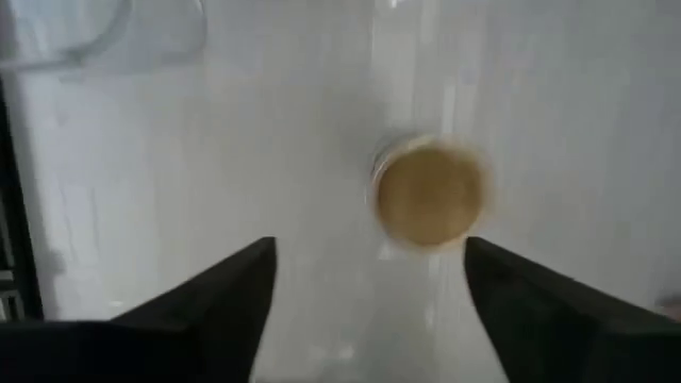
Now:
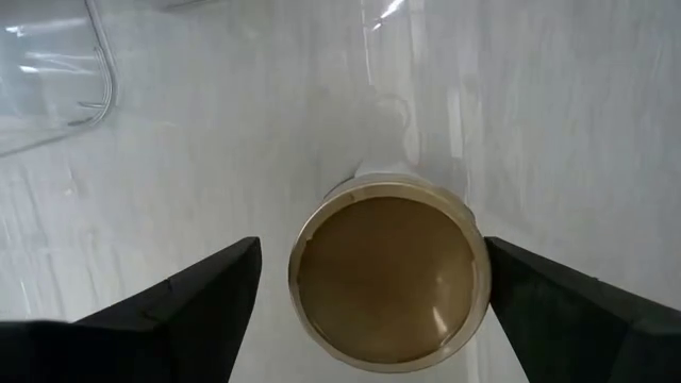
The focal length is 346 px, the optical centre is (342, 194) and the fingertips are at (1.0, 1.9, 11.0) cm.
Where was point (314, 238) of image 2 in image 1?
[387, 171]
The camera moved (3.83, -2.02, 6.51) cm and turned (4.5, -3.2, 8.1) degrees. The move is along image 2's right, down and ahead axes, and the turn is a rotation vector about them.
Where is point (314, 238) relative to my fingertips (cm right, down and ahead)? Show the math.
Match in image 1: (387, 171)
Lens distortion: small
With the camera's turn undone = (387, 171) rotated by (-4.5, 3.2, -8.1) degrees = (405, 191)
Parallax in x = 405 − 314 = 91 px
Pixels from centre = 405 − 342 = 63 px
Depth = (focal length × move right − pixels from centre × move ahead) / parallax = (346 × 3.83 − 63 × 6.51) / 91 = (1325.18 − 410.13) / 91 = 915.05 / 91 = 10.1 cm
Right of the camera = (x − centre x) × depth / focal length = (314 − 342) × 10.1 / 346 = -0.8 cm
Down from the camera = (y − centre y) × depth / focal length = (238 − 194) × 10.1 / 346 = 1.3 cm
From the fingertips = (right, down, depth) − fingertips = (-0.8, 1.3, 10.1) − (1.0, 1.9, 11.0) = (-1.8, -0.6, -0.9) cm
Would the fingertips close on that exact spot? yes
